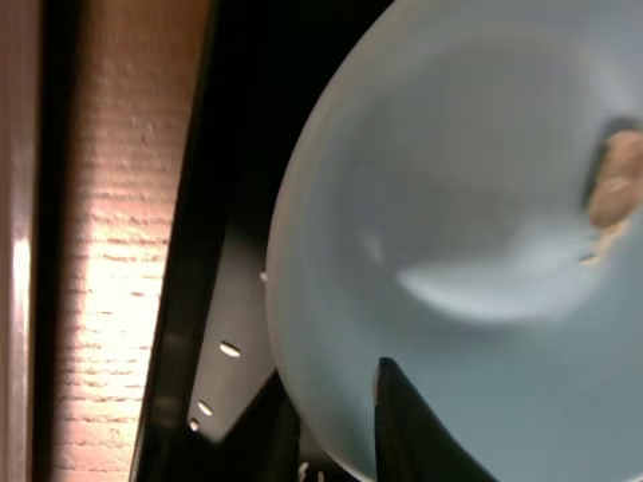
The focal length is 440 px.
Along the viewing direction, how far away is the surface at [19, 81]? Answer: 9.1cm
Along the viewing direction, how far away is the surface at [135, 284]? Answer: 11.5cm
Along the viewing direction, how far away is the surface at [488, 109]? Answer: 10.5cm
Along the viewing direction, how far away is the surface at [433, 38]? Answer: 9.6cm
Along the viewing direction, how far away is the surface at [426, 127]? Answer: 10.5cm
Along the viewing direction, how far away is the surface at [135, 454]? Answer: 13.5cm
